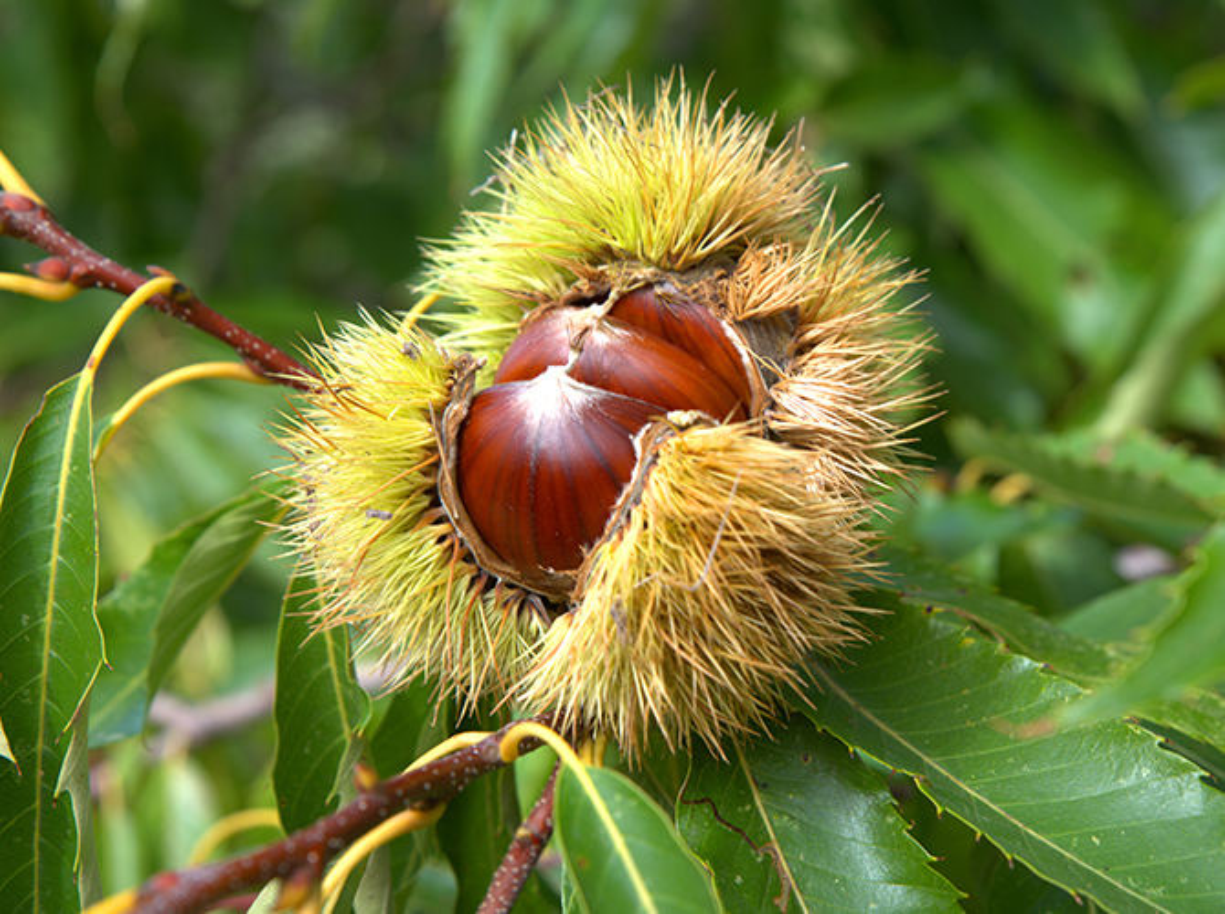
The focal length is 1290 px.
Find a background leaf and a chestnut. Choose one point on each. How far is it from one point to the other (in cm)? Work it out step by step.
Background leaf: pixel (138, 631), depth ≈ 24.8 cm
Chestnut: pixel (545, 468), depth ≈ 18.3 cm
Gap in the image plane ≈ 8.8 cm
Depth gap = 24.8 - 18.3 = 6.5 cm
Straight-line distance = sqrt(gap in the image plane^2 + depth gap^2) = sqrt(8.8^2 + 6.5^2) = 10.9 cm
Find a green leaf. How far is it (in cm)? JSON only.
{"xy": [313, 713], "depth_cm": 21.7}
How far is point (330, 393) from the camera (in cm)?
18.7
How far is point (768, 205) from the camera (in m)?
0.200
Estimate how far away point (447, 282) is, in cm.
20.8
